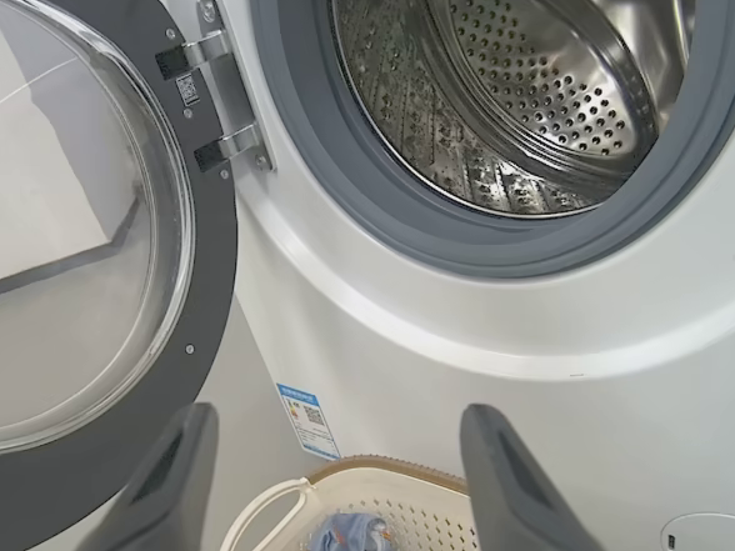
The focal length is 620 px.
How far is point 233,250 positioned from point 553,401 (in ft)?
0.91

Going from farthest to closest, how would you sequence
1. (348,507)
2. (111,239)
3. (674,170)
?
(348,507), (111,239), (674,170)

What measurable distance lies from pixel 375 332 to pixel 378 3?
320 mm

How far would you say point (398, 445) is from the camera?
59.1 centimetres

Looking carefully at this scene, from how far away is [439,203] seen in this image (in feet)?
1.65

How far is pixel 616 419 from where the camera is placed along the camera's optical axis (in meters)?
0.42

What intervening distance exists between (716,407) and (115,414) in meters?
0.40

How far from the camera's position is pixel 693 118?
1.043ft

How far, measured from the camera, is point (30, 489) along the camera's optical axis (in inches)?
15.25

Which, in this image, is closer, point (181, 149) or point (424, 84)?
point (181, 149)

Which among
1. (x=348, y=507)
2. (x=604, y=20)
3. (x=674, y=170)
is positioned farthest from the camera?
(x=604, y=20)

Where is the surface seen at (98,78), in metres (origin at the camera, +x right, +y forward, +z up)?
(-0.185, 0.416, 0.135)

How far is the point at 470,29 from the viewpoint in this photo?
2.147 feet

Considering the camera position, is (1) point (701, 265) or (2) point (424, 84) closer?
(1) point (701, 265)

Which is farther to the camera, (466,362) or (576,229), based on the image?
(466,362)

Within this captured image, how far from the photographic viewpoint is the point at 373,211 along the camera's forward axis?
0.48 metres

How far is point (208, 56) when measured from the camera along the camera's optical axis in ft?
1.51

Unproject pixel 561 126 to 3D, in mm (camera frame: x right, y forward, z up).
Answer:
(202, 676, 155)

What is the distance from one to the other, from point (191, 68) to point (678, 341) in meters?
0.38

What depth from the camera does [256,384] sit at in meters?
0.90

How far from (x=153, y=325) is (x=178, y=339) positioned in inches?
0.88

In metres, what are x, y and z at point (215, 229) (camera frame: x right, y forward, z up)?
(-0.124, 0.493, 0.037)

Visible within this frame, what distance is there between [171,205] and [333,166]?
12.7 centimetres
